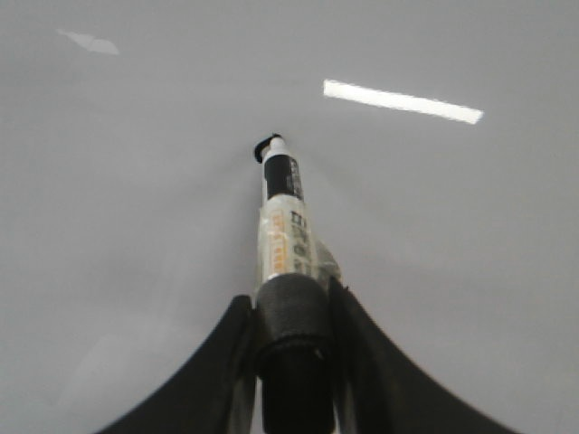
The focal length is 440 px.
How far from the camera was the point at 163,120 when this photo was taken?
21.0 centimetres

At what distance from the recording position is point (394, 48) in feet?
0.63

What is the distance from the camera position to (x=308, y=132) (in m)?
0.20

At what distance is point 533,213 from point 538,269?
0.085 ft

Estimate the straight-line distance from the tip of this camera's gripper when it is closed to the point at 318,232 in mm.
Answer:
97

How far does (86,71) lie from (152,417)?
0.19 m

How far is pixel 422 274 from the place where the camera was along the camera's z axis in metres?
0.21

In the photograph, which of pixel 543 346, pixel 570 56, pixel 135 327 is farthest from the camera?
pixel 135 327

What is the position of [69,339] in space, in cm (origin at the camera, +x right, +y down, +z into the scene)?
(-11.5, 7.0, 23.7)

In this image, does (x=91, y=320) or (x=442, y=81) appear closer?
(x=442, y=81)

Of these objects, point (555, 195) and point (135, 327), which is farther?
point (135, 327)

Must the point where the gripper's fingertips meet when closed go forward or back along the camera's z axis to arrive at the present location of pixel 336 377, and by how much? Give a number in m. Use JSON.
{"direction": "back", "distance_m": 0.041}

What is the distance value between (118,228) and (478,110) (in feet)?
0.58

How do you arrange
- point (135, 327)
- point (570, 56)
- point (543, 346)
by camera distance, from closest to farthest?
point (570, 56) < point (543, 346) < point (135, 327)

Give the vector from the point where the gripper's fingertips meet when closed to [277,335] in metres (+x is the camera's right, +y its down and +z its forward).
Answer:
(-0.005, -0.005, -0.023)

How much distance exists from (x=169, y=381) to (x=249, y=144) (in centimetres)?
14.3

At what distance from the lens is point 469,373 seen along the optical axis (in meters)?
0.21

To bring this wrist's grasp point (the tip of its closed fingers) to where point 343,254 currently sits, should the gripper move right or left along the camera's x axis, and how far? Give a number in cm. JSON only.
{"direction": "right", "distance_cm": 2.4}

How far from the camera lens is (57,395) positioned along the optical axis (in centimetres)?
24.4

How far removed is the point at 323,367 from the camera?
0.261ft

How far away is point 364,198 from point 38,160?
160 mm

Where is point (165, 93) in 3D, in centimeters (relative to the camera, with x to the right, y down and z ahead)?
(-5.7, -5.3, 20.8)

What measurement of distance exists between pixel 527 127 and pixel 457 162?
31 millimetres

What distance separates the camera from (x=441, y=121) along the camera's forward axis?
0.638 ft

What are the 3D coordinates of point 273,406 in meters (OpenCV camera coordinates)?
(-0.003, 0.038, 0.086)

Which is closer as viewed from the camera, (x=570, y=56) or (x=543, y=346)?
(x=570, y=56)

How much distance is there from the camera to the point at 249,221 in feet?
0.70
